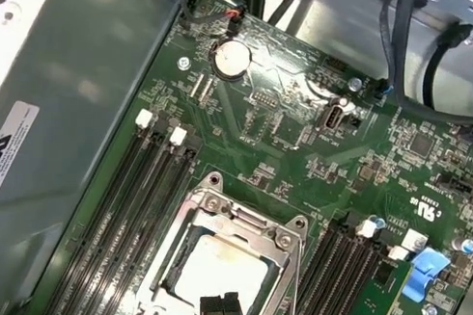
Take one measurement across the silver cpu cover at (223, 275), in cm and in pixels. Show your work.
Real size: about 7.6 cm
Opposite edges: (161, 244), (280, 303)
Size in the image = sqrt((280 - 161)^2 + (303 - 244)^2) = 133 px
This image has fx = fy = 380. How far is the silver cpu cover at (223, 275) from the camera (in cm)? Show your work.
Distance = focal length * real size / size in the image = 380 * 7.6 / 133 = 21.7 cm
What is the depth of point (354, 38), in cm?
23.8
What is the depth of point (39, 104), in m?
0.116
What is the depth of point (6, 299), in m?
0.195
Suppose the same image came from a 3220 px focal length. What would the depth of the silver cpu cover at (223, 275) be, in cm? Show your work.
Distance = focal length * real size / size in the image = 3220 * 7.6 / 133 = 184.0 cm
